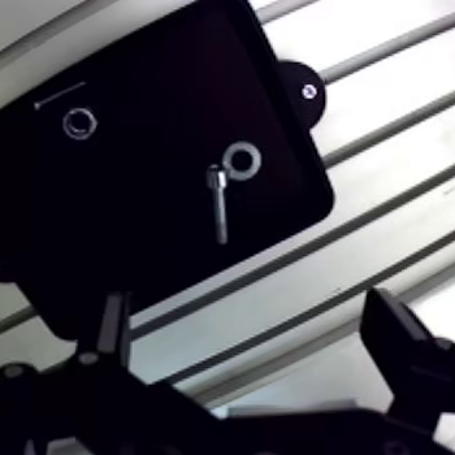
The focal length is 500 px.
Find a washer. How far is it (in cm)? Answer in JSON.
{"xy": [241, 160], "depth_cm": 29.0}
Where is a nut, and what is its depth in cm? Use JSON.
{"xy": [82, 122], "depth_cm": 27.3}
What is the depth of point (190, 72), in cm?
26.6
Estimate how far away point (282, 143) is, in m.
0.29
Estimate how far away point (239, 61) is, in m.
0.27
